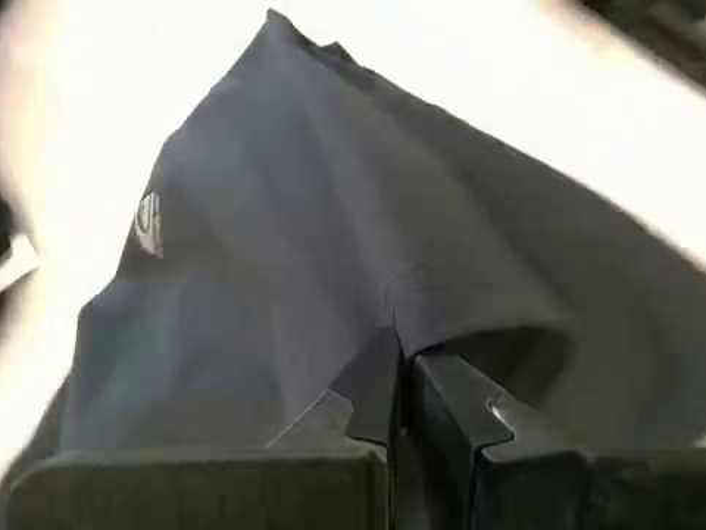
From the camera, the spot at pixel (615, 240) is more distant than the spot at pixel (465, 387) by 11.1 cm.
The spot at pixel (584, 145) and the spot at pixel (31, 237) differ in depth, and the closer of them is the spot at pixel (584, 145).
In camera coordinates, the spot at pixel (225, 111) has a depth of 22.6 cm.
